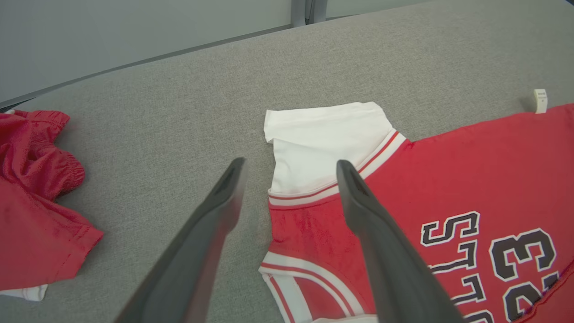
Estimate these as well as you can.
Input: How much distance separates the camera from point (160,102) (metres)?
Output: 0.261m
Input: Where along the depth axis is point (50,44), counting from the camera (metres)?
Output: 0.489m
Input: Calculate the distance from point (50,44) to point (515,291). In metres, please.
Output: 0.949m
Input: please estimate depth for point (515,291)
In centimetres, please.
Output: 21.6cm
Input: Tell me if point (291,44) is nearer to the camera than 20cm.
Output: no
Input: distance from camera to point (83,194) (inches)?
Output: 8.8in
